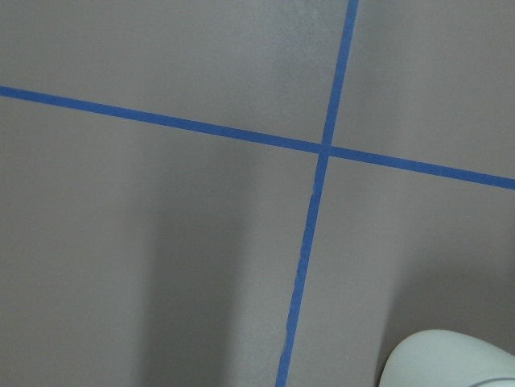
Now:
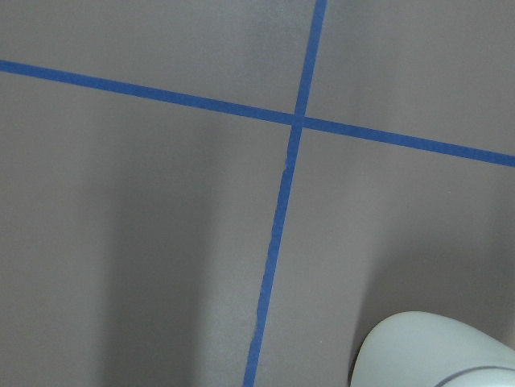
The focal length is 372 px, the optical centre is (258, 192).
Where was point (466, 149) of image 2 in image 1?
[483, 176]
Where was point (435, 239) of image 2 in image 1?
[456, 260]
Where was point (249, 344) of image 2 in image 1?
[279, 358]
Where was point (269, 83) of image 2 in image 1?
[298, 116]
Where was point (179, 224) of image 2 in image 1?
[216, 244]
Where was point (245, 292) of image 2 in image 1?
[276, 308]
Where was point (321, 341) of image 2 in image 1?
[347, 356]
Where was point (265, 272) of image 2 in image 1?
[295, 290]
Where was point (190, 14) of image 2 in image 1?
[228, 55]
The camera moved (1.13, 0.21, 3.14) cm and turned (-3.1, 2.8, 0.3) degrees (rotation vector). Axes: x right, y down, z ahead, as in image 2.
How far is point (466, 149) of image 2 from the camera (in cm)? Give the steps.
In image 1: (483, 176)
Lens distortion: small
Corrected for the turn = (483, 176) rotated by (3.1, -2.8, -0.3) degrees = (460, 155)
Parallax in x = 460 - 466 = -6 px, too small to triangulate
Depth ≈ 33.9 cm
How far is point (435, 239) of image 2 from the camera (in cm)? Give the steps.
In image 1: (456, 260)
Lens distortion: small
Corrected for the turn = (456, 260) rotated by (3.1, -2.8, -0.3) degrees = (432, 237)
Parallax in x = 432 - 435 = -3 px, too small to triangulate
Depth ≈ 34.1 cm
